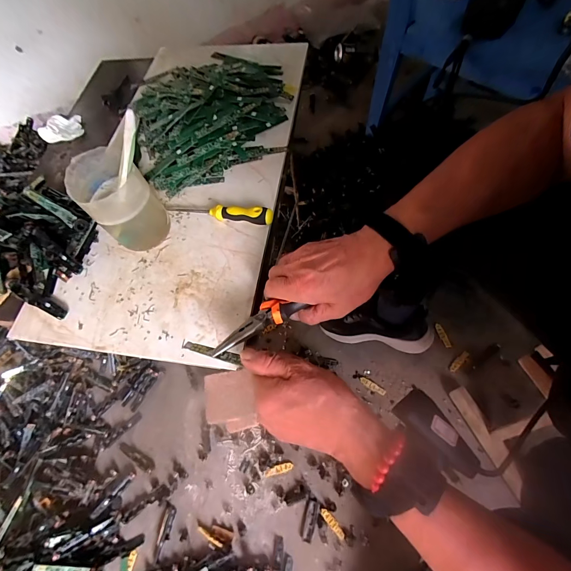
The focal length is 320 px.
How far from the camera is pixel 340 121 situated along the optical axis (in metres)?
1.001

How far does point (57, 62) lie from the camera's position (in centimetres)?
96.6

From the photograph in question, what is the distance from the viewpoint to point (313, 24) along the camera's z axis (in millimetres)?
1056

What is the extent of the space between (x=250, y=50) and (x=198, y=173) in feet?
0.941

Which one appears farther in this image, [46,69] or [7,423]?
[46,69]

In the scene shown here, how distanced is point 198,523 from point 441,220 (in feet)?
2.358

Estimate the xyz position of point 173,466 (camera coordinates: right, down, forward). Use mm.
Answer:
(-245, 395, 696)

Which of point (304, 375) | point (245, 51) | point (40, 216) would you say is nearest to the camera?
point (304, 375)

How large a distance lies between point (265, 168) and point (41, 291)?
33.3cm

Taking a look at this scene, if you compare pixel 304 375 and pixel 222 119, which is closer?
pixel 304 375

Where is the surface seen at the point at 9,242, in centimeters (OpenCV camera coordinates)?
(-35.0, -5.4, 40.4)

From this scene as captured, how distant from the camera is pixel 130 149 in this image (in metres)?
0.320

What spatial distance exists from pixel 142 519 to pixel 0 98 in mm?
1239

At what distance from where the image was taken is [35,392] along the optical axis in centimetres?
75.1

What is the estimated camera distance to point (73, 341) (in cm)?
36.9

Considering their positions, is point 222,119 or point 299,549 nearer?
point 222,119

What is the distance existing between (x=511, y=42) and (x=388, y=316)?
0.505 metres

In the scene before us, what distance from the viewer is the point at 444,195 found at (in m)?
0.292

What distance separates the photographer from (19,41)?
90.0cm

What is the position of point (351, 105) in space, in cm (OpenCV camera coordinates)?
(21.9, -59.7, 105.5)

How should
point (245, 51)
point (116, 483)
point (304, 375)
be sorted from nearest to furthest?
point (304, 375) < point (245, 51) < point (116, 483)

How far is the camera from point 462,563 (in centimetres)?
20.4

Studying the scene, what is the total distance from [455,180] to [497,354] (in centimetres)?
58.5
